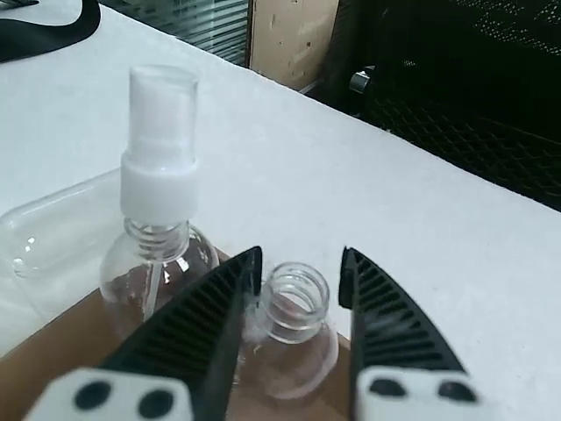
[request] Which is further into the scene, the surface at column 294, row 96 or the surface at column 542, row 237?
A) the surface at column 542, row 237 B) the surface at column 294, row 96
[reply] B)
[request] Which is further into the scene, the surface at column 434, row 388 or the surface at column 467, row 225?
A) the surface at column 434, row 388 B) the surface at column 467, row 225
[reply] B)
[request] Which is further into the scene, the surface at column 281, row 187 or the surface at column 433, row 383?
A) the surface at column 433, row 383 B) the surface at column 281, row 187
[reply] B)
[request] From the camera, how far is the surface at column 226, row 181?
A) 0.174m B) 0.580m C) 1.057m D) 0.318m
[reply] D)
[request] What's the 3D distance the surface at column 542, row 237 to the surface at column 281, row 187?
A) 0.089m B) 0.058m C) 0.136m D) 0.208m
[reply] D)
